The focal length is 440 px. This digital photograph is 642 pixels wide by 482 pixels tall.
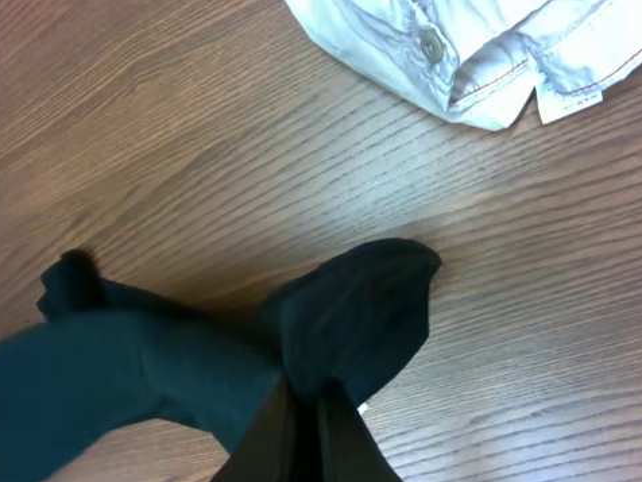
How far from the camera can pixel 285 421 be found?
0.07m

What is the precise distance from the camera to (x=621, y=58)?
231mm

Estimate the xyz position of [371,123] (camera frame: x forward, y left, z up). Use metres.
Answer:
(0.343, -0.039, 0.091)

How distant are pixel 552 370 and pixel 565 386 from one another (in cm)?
1.5

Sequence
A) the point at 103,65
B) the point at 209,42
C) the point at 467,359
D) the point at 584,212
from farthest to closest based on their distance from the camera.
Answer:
the point at 103,65
the point at 209,42
the point at 467,359
the point at 584,212

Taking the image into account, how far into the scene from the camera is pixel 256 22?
357 mm

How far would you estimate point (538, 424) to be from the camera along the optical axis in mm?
337

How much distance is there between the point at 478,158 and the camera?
1.065 ft

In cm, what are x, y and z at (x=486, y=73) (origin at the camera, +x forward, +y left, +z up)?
(26.9, -10.1, 10.2)

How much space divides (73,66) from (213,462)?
1.344 feet

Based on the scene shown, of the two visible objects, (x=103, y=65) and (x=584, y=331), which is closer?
(x=584, y=331)

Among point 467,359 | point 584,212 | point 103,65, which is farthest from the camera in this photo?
point 103,65

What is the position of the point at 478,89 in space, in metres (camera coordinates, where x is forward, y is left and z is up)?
(0.272, -0.097, 0.093)

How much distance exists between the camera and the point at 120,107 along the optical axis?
0.40m

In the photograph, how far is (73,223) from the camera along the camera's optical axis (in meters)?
0.44

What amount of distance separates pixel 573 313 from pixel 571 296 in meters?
0.01

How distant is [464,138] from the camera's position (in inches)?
12.82

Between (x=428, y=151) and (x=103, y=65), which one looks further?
(x=103, y=65)

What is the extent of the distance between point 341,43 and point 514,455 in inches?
13.16

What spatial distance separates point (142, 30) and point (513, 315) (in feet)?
1.30

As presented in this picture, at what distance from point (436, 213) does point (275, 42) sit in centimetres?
18.9

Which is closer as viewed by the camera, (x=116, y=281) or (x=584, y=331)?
(x=584, y=331)

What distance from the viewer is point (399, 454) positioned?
14.61 inches
